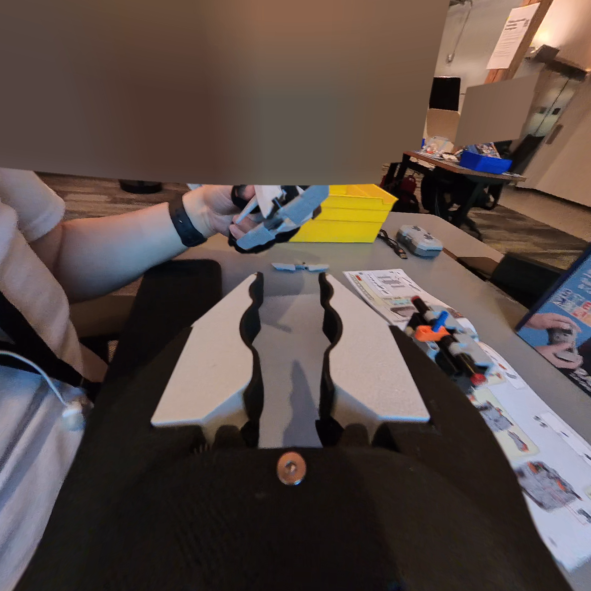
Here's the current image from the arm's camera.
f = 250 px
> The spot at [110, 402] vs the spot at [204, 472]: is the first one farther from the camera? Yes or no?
Yes.
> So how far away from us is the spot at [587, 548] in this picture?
About 7.1 in.
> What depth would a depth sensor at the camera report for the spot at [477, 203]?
About 98.9 in.
